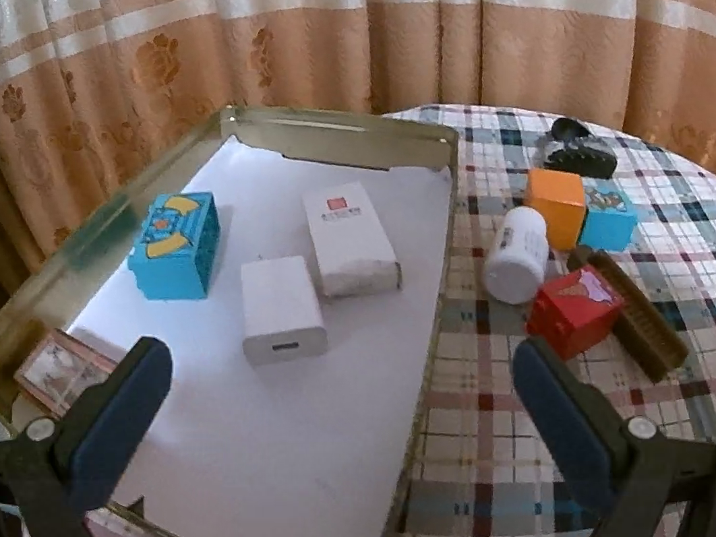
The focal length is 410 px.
Operator: If the arm must grab whichever item is horizontally nearer the left edge of the image, which does it take, the blue block at <178, 245> or the orange cube at <555, 205>?
Robot: the blue block
Operator: If I crop a thin strip at a time from the right side, which of the white charger or the white bottle at <515, 262> stays in the picture longer?
Robot: the white charger
Operator: Explaining to a person looking back at the camera: is the white charger on their right or left relative to the white bottle at <515, 262>?
Robot: right
Operator: Suppose the picture is drawn on a screen starting at its top row. Which shows up first, the orange cube at <555, 205> or the white charger?
Robot: the orange cube
